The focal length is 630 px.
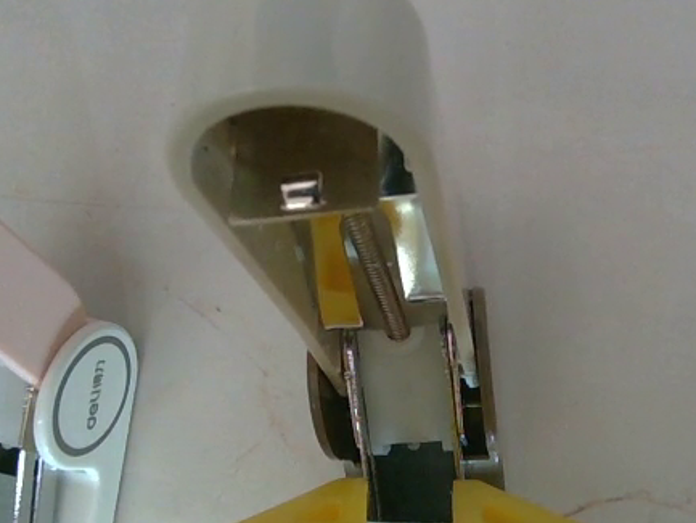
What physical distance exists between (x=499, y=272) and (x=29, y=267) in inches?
2.94

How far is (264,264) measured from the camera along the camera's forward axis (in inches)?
2.52

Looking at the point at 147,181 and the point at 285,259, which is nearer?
the point at 285,259

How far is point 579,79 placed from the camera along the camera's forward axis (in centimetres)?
10.9

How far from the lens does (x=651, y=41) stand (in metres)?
0.106

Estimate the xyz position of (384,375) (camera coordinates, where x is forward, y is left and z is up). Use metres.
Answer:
(0.092, -0.005, -0.017)

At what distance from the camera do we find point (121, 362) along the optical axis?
0.118m

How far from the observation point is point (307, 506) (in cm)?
8.0

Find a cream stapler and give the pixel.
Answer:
(317, 111)

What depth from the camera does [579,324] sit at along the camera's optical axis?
0.108m

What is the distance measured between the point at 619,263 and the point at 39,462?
0.349 feet

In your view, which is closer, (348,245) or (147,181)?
(348,245)

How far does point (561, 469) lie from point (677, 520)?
22mm

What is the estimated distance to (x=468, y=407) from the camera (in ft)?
0.303

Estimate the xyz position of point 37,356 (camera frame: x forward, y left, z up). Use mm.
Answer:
(100, 47, -15)

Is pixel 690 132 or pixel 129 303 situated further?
pixel 129 303

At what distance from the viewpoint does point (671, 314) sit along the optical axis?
0.105 meters

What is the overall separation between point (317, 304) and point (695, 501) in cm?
7.7
